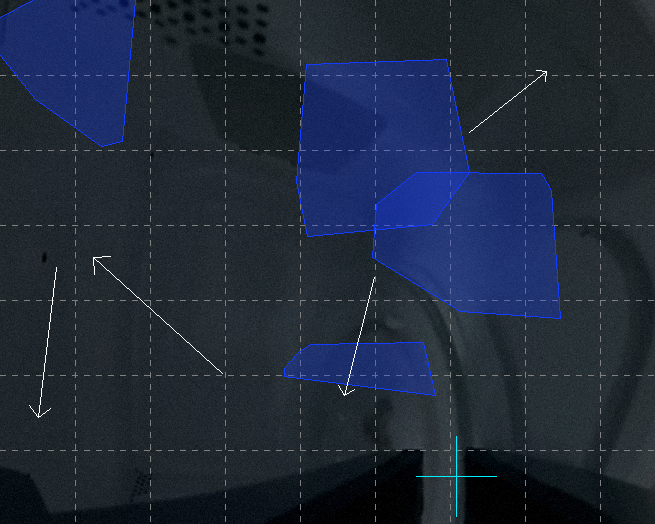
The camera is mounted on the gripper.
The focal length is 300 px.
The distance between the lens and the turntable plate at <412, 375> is 153 millimeters.
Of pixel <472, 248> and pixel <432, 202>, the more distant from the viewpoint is pixel <432, 202>.
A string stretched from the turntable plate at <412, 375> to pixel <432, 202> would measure 98 millimeters.
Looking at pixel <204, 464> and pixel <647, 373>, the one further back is pixel <204, 464>.
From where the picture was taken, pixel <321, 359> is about 268 millimeters away.
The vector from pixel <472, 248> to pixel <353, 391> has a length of 142 millimeters.
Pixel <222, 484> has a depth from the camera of 264 millimeters.
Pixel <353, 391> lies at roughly 214 millimeters from the camera.
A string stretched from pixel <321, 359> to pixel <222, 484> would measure 164 millimeters.
